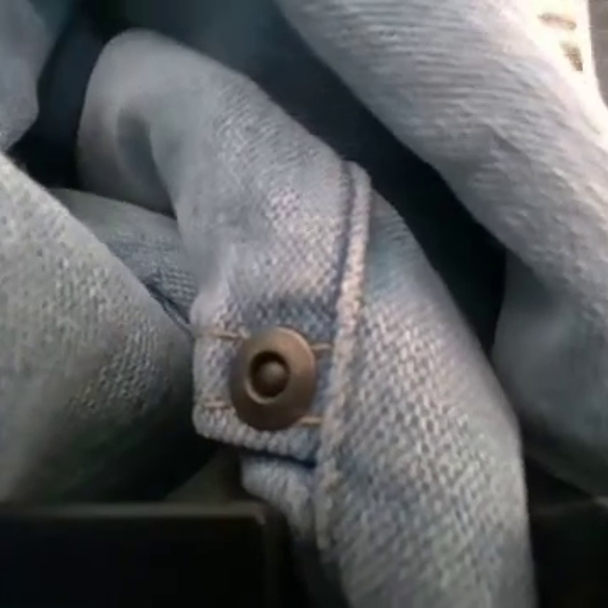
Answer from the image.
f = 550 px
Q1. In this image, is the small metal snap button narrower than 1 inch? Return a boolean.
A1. true

